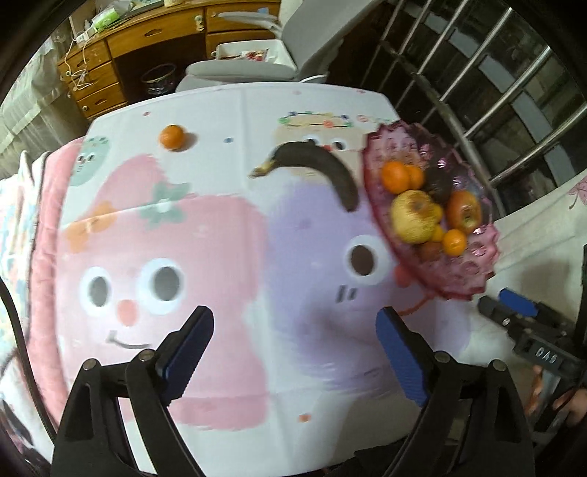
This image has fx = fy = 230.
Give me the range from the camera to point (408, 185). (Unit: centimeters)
Roughly 26.6 cm from the viewpoint.
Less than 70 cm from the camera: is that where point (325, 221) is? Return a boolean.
true
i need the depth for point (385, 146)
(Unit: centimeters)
Roughly 28.3 cm.
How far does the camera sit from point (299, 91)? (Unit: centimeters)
Somewhere near 36.1 cm.
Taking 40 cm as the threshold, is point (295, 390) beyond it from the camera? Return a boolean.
false
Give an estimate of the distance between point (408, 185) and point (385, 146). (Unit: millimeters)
69 mm
